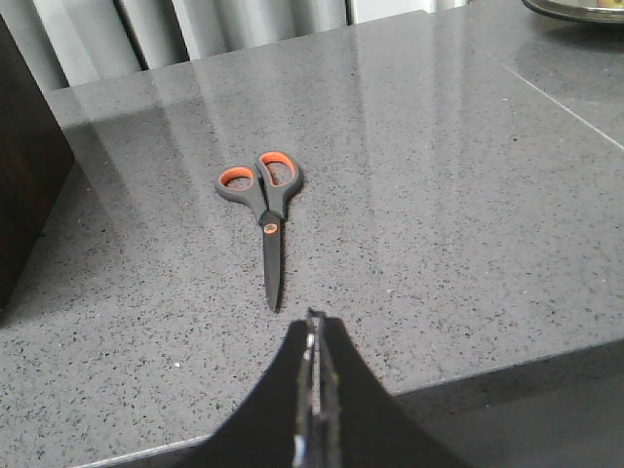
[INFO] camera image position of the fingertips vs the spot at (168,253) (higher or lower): lower
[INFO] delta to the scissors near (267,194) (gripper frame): left 0.038 m, down 0.051 m, forward 0.299 m
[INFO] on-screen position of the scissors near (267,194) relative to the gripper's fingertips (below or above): above
